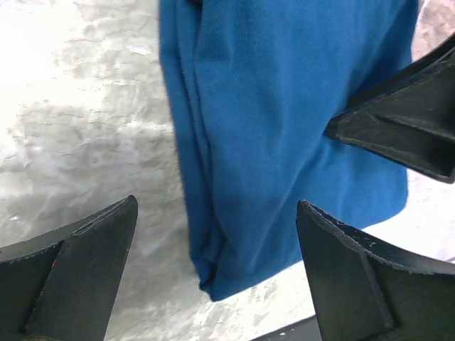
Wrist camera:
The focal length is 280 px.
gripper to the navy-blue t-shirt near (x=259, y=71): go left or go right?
Pretty sure it's right.

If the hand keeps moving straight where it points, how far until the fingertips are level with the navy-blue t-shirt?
Still 6.0 cm.

